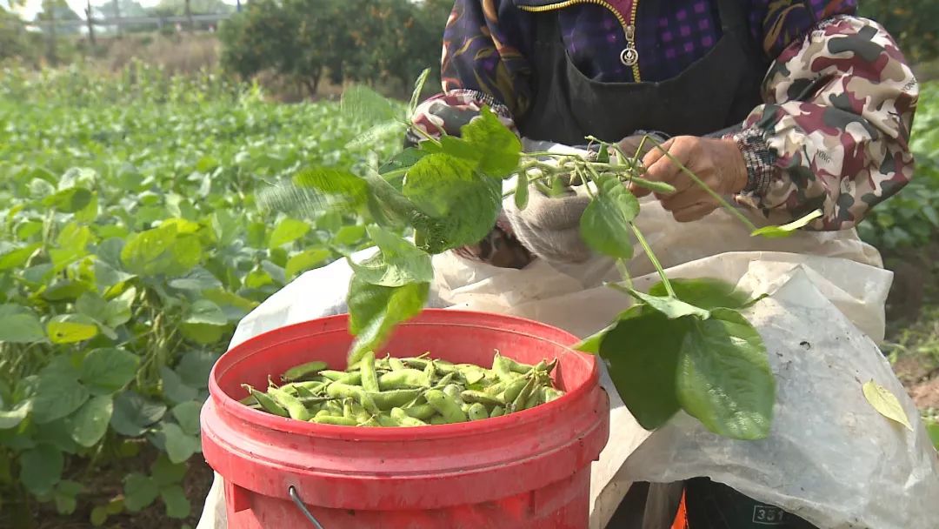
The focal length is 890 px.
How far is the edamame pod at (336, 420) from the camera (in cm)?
95.8
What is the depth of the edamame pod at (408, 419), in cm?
95.5
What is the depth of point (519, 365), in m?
1.107
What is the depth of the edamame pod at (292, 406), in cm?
100.4
